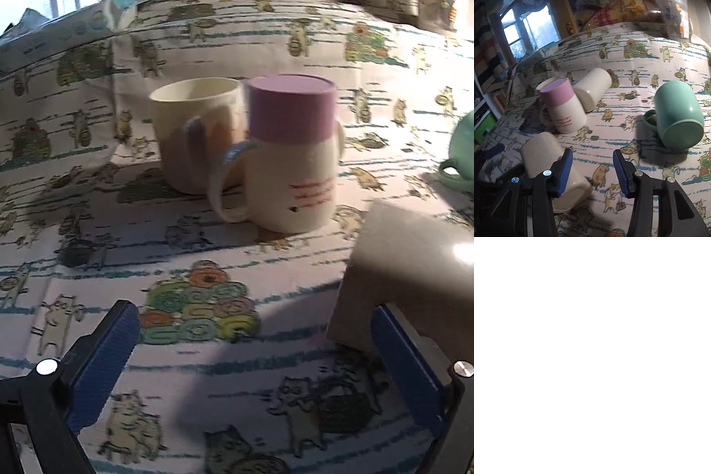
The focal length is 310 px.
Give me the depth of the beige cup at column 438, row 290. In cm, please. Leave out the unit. 10.2
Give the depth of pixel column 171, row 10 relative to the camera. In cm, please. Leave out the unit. 37.2
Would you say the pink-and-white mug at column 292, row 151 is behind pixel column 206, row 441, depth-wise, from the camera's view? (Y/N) Y
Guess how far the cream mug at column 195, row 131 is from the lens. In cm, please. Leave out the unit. 20.4
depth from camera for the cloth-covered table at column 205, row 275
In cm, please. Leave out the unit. 20.5
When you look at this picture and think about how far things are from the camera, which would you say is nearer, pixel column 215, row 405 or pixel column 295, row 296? pixel column 215, row 405
